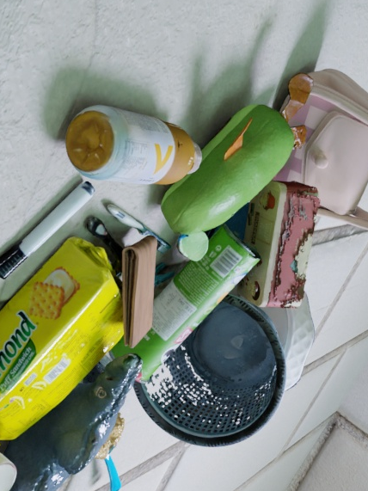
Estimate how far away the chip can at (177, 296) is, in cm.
105.1
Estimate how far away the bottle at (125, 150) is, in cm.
78.8
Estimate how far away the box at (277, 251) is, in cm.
107.2
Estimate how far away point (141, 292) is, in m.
0.897
